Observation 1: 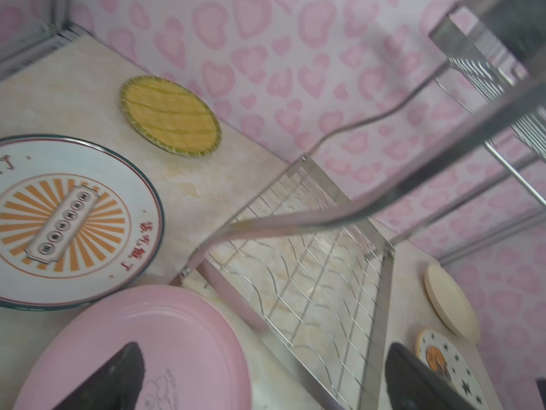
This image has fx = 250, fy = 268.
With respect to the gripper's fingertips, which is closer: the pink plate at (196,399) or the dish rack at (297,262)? the pink plate
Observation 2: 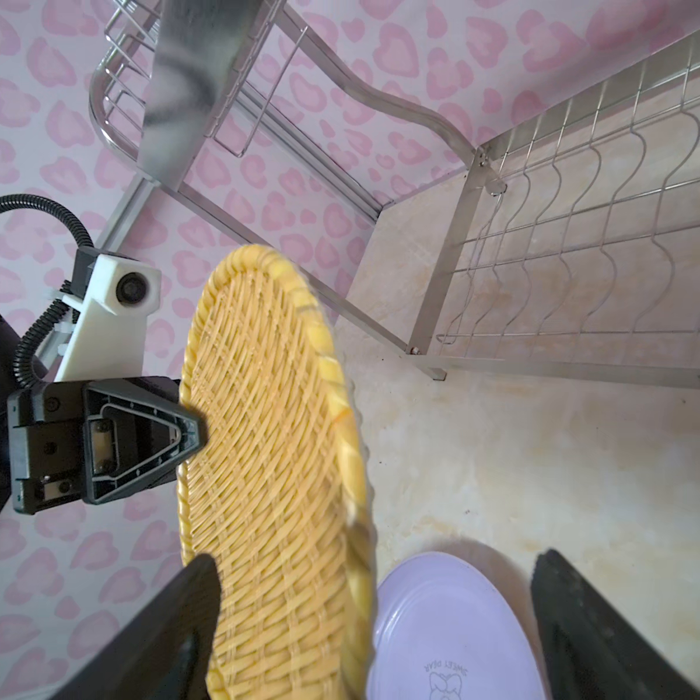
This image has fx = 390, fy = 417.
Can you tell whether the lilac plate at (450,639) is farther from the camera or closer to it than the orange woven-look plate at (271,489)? farther
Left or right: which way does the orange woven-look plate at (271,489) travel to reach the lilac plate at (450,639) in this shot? right
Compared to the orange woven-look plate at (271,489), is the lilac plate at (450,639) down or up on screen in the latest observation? down
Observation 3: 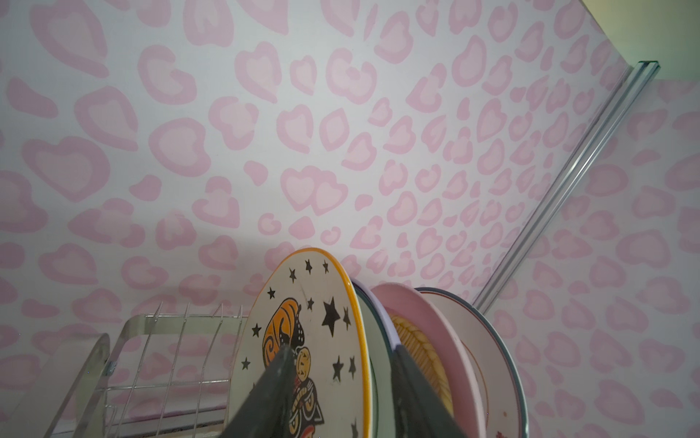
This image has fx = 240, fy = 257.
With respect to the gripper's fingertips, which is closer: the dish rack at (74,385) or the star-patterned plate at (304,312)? the star-patterned plate
